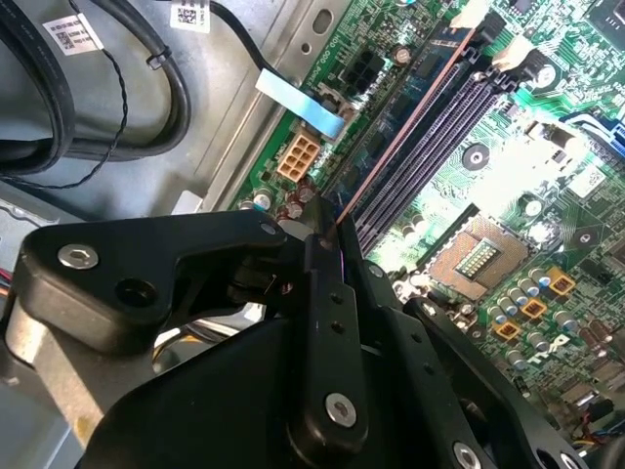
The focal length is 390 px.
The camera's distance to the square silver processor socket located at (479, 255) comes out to 19.3 cm.
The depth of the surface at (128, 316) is 6.3 cm.
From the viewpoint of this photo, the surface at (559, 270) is 19.5 cm away.
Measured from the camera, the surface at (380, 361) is 8.9 cm away.
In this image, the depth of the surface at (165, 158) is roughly 18.2 cm.
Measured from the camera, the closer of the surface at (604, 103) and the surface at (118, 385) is the surface at (118, 385).
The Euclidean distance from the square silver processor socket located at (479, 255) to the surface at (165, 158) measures 16.0 cm.
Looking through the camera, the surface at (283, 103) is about 14.1 cm away.
